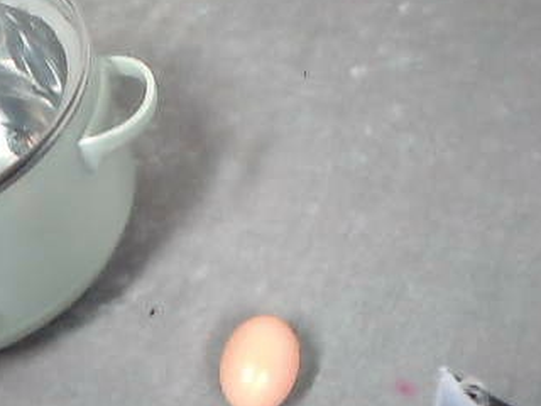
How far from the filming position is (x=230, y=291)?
18.87 inches

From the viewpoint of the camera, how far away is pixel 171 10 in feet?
2.17

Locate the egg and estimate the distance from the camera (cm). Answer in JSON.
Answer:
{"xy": [259, 364], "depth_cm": 40.8}

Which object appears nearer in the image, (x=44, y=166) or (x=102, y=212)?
(x=44, y=166)

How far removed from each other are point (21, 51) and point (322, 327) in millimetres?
257

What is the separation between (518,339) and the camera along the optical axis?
44.8cm

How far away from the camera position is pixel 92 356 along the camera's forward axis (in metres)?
0.46

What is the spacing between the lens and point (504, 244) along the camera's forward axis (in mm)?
490

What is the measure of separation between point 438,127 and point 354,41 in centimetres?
11.1

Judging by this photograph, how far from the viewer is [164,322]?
0.47 meters

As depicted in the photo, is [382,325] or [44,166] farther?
[382,325]

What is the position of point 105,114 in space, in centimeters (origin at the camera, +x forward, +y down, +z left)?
(43.1, -5.1, 9.4)

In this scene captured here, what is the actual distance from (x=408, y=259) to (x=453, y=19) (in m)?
0.23

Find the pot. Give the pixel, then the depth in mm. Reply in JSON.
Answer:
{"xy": [36, 256], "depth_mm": 409}

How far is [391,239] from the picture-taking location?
0.50 metres

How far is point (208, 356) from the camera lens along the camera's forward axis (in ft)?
1.48

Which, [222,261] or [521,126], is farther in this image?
[521,126]

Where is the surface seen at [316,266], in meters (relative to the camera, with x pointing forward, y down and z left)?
(0.488, 0.040, -0.029)

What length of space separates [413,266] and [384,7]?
0.831 ft
